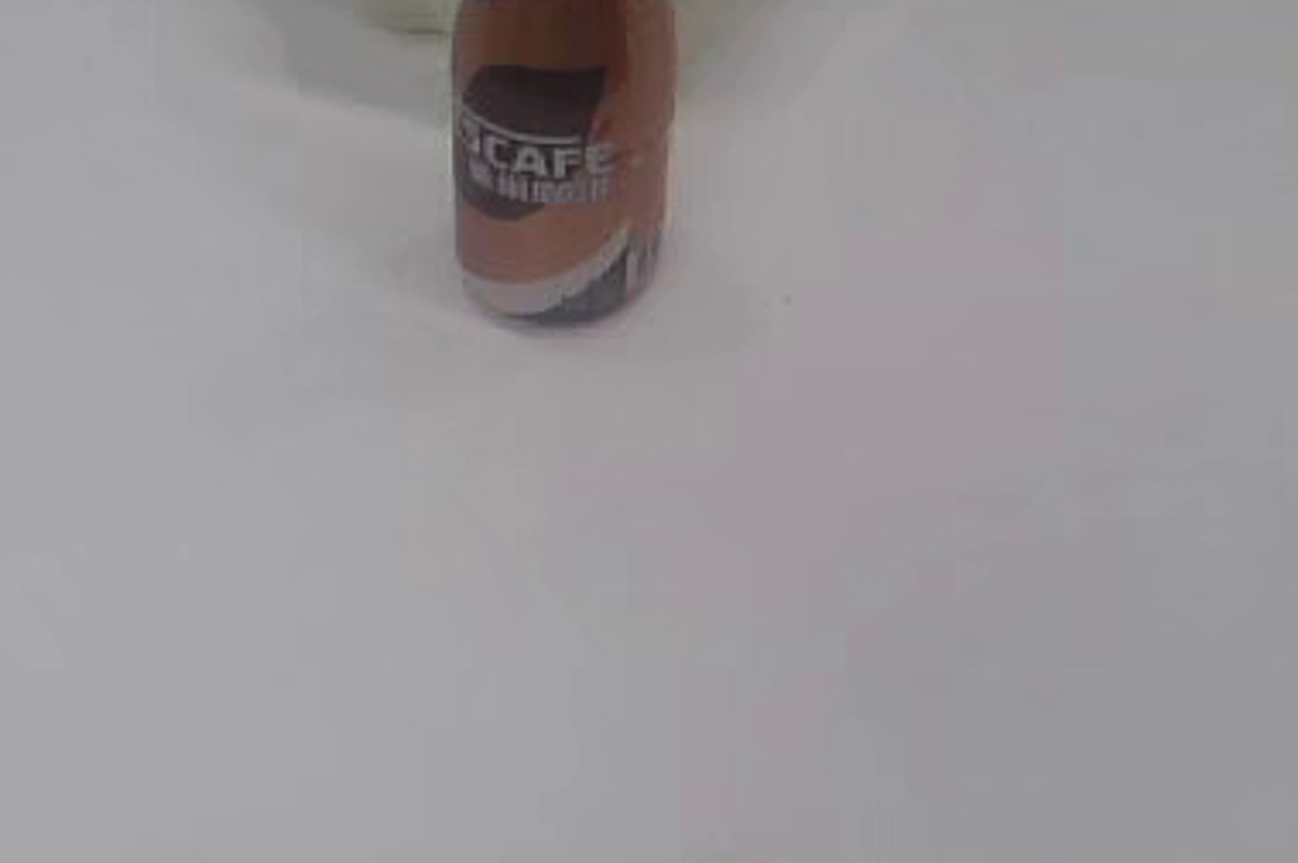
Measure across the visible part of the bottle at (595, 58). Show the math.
True span ≈ 5.3 cm
Endpoints: (457, 58), (672, 58)
Span in pixels = 672 − 457 = 215 px
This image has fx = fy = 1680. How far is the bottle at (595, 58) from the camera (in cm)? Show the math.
Distance = focal length × true span ÷ span in pixels = 1680 × 5.3 ÷ 215 = 41.4 cm
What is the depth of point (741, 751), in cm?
39.0
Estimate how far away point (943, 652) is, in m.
0.402
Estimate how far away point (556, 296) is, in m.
0.456
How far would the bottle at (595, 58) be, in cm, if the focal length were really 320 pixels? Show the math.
Distance = focal length × true span ÷ span in pixels = 320 × 5.3 ÷ 215 = 7.9 cm
